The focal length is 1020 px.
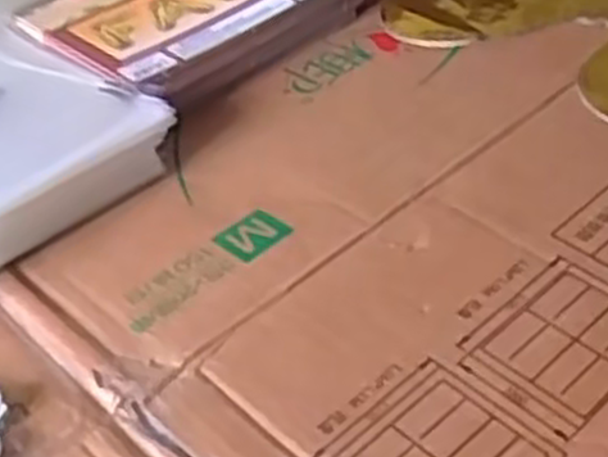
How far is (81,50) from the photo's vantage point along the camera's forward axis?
0.700 meters

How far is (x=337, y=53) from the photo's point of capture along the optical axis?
70.9 centimetres

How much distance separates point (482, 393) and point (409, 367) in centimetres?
3.7

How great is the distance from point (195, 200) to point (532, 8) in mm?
293

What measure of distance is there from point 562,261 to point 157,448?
21.2cm

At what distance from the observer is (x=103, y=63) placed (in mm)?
678

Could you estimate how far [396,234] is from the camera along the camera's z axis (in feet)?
1.782

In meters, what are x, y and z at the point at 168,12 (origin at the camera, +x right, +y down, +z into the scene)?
(-0.094, -0.153, 0.732)

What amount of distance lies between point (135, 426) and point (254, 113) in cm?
25.6

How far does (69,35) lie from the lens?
2.362 feet

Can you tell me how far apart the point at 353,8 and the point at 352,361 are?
1.131ft

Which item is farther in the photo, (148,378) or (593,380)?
(148,378)

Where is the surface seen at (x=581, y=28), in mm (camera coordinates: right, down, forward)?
(188, -135, 671)

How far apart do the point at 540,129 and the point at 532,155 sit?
0.105 ft

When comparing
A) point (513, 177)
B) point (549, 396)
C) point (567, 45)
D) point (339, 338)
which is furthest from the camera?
point (567, 45)

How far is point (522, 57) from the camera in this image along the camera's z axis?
2.173 feet

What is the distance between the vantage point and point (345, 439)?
0.448 meters

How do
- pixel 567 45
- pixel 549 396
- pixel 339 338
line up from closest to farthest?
pixel 549 396, pixel 339 338, pixel 567 45

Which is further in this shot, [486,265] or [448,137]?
[448,137]

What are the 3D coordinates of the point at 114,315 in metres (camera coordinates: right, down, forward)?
(-0.093, 0.043, 0.535)

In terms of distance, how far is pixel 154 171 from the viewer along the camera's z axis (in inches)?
24.45

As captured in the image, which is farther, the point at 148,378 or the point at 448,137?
the point at 448,137

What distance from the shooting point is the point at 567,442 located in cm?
42.7
